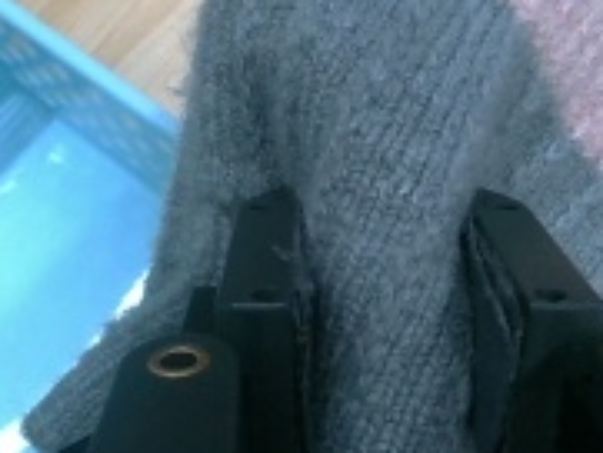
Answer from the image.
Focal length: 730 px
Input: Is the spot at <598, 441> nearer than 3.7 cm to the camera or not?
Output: no
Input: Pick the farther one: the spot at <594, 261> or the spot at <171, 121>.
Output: the spot at <171, 121>
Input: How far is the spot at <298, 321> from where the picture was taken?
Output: 8.3 cm
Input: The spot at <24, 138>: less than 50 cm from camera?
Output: yes
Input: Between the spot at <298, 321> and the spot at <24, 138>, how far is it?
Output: 25.9 cm
